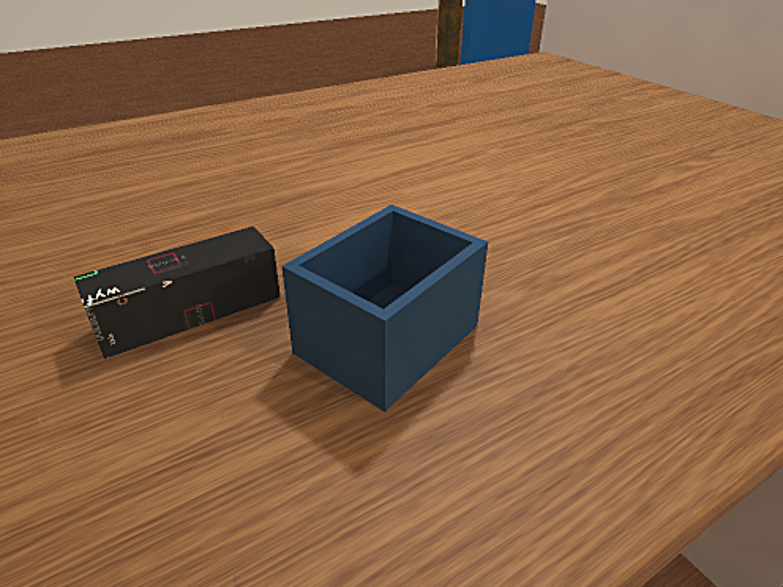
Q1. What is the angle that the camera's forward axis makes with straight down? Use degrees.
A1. 53

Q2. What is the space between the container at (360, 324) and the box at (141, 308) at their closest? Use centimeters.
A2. 4.2

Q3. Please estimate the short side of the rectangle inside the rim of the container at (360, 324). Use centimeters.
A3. 5.4

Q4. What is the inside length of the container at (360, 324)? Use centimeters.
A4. 7.3

